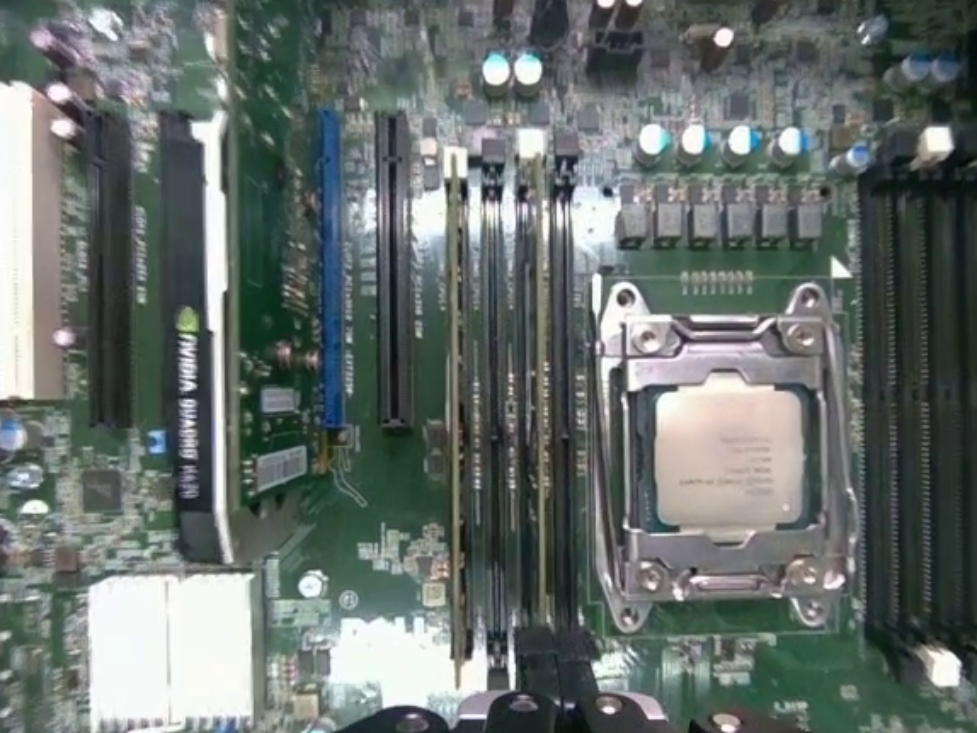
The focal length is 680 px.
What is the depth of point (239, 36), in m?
0.13
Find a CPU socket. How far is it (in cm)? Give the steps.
Position in the image: (725, 458)
Endpoints: (724, 315), (724, 597)
Apparent span = 597 − 315 = 282 px
Physical span ≈ 8.3 cm
Depth = focal length × physical span ÷ apparent span = 680 × 8.3 ÷ 282 = 20.0 cm
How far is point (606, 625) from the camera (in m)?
0.20
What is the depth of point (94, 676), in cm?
18.5
